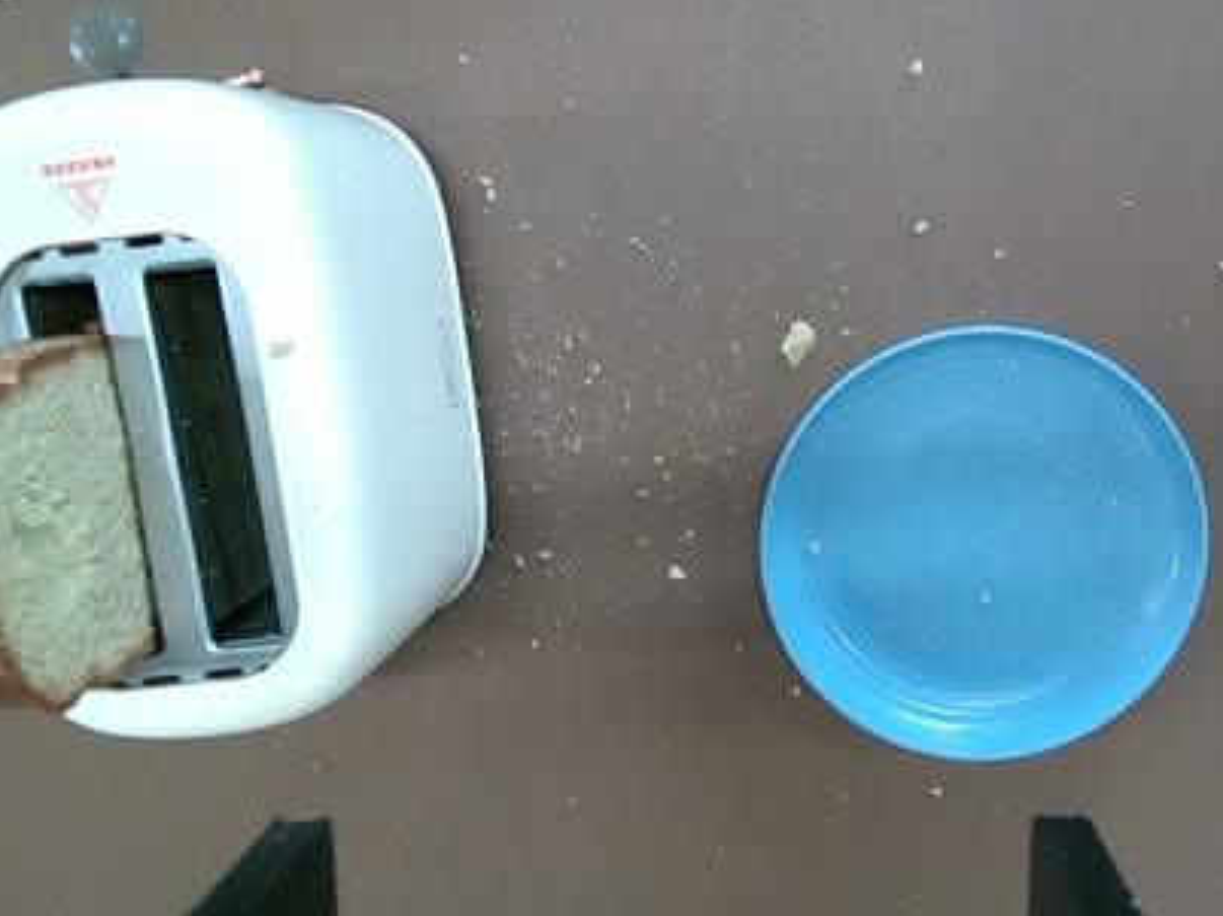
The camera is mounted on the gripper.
On a centred gripper, which side is a bumper pad against the blue plate seen at (984, 537) least needed, right or left? Answer: Left.
Looking at a transparency of this image from its reverse side, is the toaster to the right or left? Answer: Right.
Which image half, left or right, should the arm drop a lid in so it shares a side with the toaster? Answer: Left.
